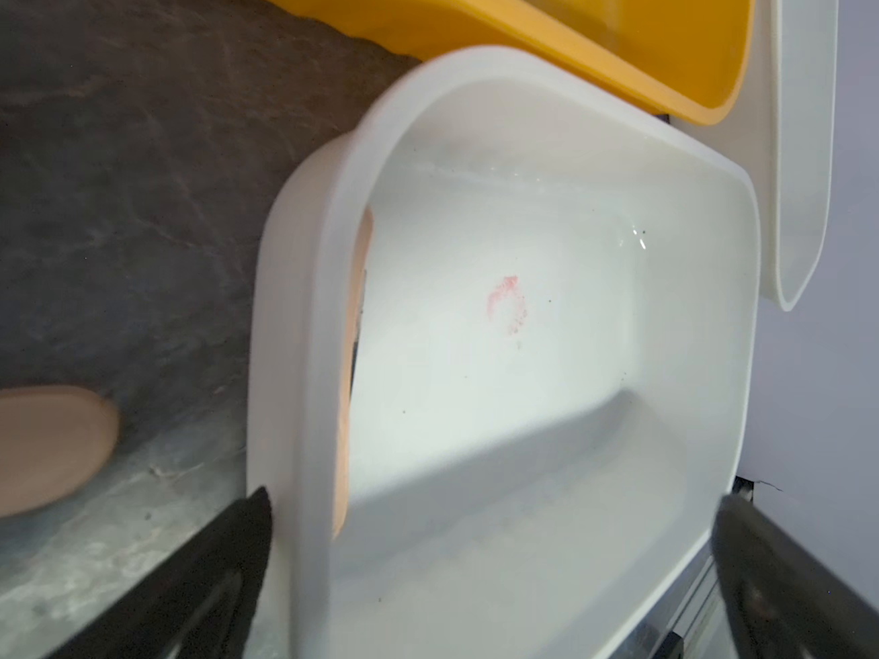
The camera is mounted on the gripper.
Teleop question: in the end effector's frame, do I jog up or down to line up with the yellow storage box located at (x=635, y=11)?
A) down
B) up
B

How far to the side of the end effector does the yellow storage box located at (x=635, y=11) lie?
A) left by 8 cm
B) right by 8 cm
B

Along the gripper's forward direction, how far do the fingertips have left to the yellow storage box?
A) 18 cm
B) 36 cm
A

